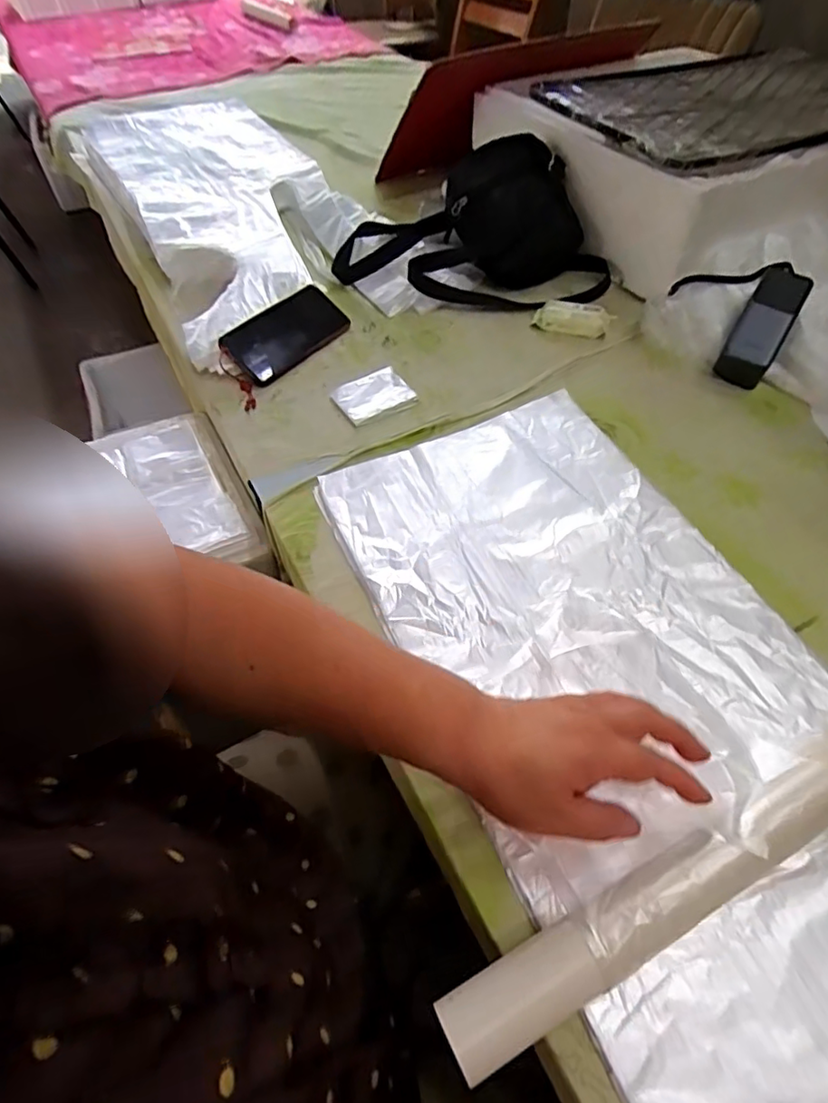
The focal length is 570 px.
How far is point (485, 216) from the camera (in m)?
0.72
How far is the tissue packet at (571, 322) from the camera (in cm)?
74.5
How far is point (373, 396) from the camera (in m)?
0.66
